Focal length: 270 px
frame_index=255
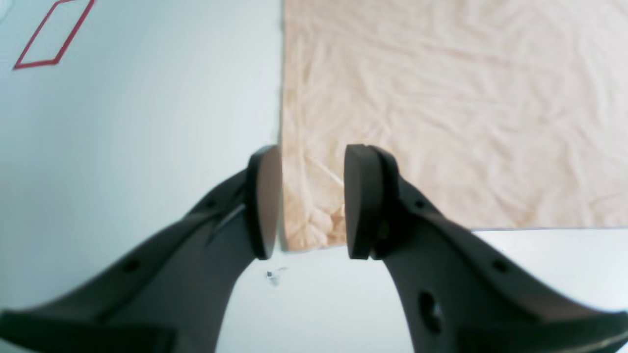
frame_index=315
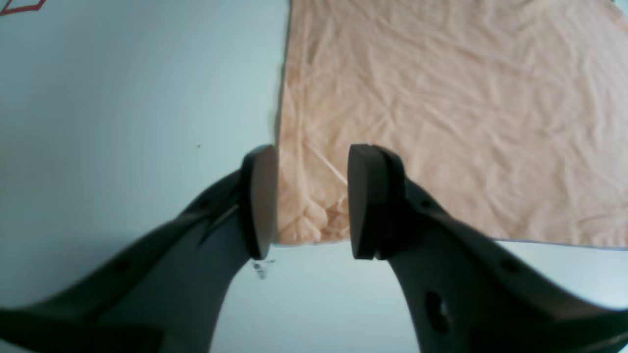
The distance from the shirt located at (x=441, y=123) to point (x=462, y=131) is 1 inch.
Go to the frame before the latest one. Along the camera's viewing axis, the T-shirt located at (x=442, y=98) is 12 inches out.
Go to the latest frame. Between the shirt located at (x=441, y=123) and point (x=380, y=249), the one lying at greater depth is the shirt located at (x=441, y=123).
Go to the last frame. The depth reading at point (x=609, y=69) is 14 inches.
